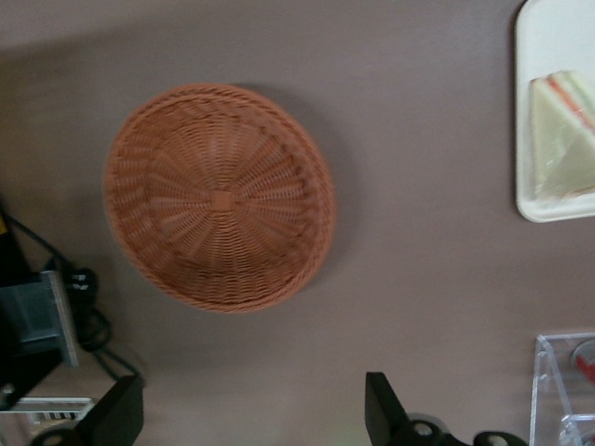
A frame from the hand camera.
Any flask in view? no
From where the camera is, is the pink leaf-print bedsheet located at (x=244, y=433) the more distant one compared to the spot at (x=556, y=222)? not found
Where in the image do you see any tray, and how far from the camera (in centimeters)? (x=560, y=24), 42cm
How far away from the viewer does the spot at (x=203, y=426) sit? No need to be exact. 67cm
